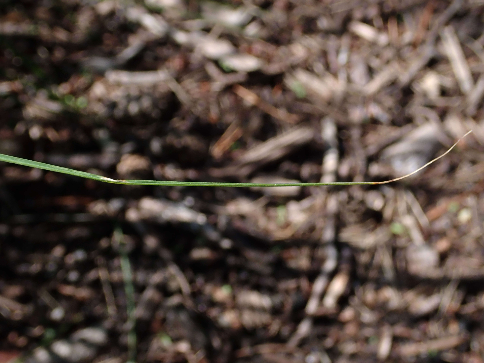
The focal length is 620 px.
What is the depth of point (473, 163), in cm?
32.0
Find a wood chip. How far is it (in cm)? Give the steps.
Position in the image: (457, 59)
Edges: (445, 26), (469, 92)
Span in pixels = √((469 − 445)² + (92 − 26)²) = 70 px
True span ≈ 3.8 cm
Depth = focal length × true span / span in pixels = 620 × 3.8 / 70 = 33.7 cm
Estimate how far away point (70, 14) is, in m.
0.326
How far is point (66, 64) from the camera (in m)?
0.315
